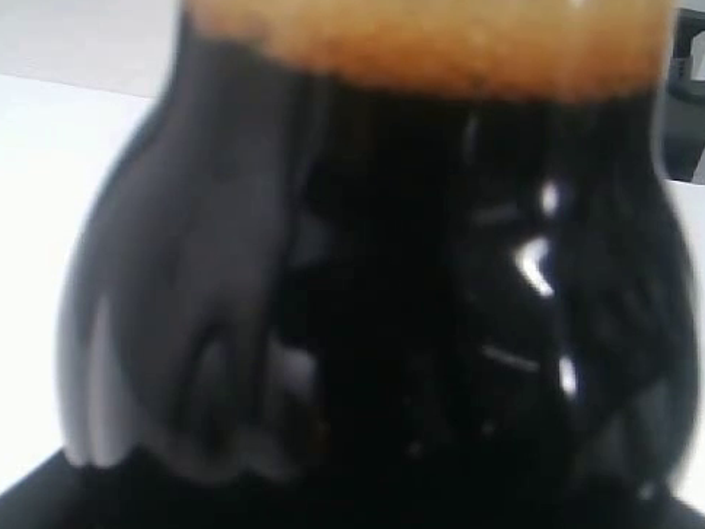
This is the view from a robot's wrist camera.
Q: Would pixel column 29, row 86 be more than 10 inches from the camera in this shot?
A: yes
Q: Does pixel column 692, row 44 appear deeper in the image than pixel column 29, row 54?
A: yes
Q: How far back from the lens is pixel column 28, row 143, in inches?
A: 17.2 inches
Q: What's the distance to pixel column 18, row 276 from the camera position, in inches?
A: 12.9 inches
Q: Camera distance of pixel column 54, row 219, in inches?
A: 14.6 inches
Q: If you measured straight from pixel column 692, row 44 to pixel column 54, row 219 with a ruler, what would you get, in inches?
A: 68.7 inches
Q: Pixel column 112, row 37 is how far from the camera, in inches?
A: 25.6 inches
